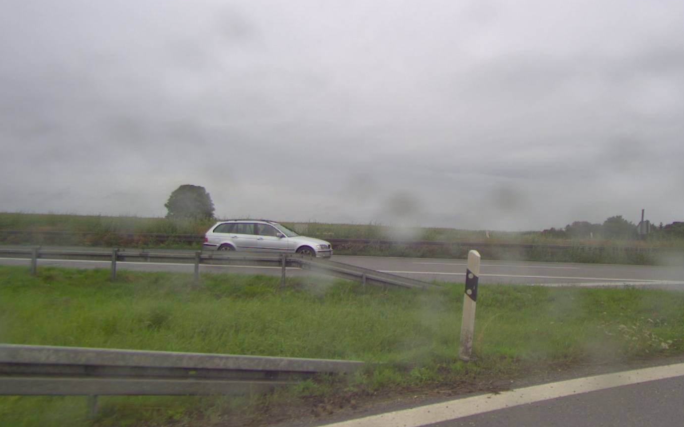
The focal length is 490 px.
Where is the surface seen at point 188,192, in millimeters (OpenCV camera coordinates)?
(-20832, -2676, 68093)

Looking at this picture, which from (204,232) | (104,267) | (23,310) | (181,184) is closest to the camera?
(23,310)

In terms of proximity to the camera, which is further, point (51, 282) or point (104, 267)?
point (104, 267)

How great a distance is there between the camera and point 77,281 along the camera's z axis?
11.2 meters

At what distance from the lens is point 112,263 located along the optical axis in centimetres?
1215

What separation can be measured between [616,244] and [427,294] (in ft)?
52.3

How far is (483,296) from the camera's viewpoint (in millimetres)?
9693

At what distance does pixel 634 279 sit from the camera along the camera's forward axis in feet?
41.2

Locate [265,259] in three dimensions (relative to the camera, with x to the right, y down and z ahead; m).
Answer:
(-1.70, 1.01, 11.08)

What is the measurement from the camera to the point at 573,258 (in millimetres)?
21391

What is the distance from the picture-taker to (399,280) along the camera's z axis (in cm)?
1052

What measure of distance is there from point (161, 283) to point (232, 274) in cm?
151

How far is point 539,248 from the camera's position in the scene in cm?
2212

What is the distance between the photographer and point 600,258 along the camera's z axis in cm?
2139

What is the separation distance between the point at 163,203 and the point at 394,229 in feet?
173

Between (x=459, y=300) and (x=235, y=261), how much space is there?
504 centimetres

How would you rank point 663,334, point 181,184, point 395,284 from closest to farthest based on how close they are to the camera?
point 663,334, point 395,284, point 181,184

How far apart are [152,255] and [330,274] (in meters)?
4.09

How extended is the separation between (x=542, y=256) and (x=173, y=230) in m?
15.6

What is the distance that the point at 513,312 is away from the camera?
846 cm

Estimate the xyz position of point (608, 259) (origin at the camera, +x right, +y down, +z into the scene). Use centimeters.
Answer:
(1195, 197, 2127)

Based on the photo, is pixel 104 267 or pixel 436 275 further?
pixel 104 267

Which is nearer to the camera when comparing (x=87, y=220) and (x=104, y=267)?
(x=104, y=267)
